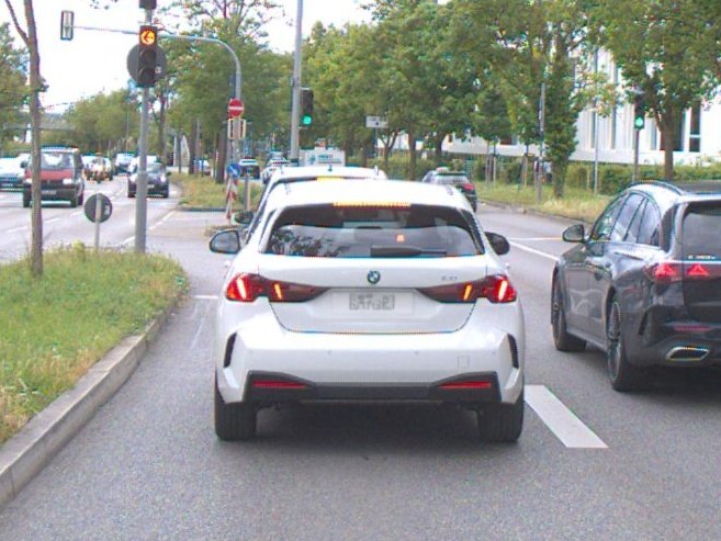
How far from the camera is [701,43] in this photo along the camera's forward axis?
40.8 m

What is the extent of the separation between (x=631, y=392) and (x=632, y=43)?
2902 centimetres

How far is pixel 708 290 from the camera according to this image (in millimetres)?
11349

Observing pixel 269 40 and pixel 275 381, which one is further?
pixel 269 40

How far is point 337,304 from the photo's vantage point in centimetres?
976

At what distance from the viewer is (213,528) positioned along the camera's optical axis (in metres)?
7.79

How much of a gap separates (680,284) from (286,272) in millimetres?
3000

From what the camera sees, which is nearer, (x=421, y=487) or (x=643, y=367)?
(x=421, y=487)

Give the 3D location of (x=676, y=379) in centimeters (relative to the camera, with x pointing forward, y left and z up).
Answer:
(1209, -215, -70)

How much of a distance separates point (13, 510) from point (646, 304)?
540 cm

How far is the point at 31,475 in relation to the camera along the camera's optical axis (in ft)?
28.3

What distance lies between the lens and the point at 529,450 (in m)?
9.97

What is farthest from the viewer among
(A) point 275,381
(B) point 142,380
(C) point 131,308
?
(C) point 131,308

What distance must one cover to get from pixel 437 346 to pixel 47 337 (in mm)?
4793

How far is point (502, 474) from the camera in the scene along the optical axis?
926 cm

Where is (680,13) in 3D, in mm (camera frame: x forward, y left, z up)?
(42386, -7737, 5900)

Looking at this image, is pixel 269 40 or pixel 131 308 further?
pixel 269 40

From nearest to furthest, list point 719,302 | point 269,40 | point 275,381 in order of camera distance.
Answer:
point 275,381 < point 719,302 < point 269,40

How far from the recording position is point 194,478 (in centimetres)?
908

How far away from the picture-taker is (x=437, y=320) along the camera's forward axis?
9.75 m

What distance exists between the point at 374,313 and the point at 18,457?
7.07ft

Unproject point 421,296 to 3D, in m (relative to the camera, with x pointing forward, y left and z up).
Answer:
(9.77, -0.34, -0.14)

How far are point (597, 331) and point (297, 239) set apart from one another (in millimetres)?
5172
